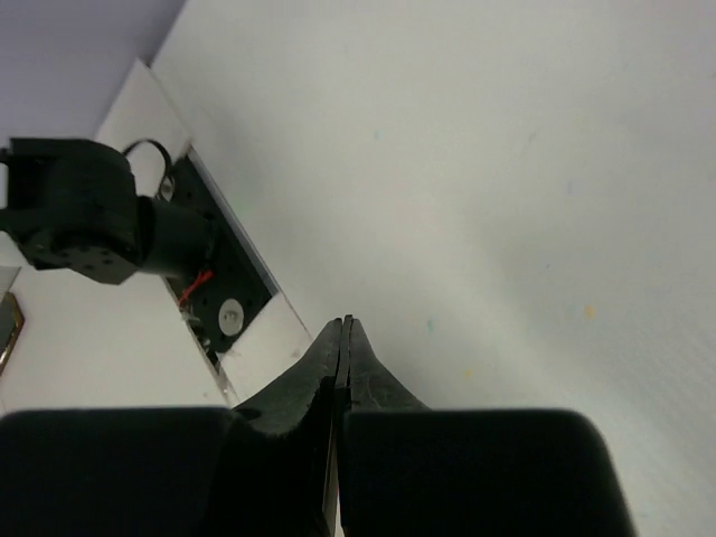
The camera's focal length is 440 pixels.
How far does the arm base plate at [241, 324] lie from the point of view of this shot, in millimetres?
343

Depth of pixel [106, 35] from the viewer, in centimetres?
49.8

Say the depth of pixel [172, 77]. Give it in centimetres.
47.6

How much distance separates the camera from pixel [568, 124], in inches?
9.0

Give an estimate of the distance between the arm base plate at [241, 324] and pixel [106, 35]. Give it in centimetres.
40.0

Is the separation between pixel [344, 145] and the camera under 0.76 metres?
Yes

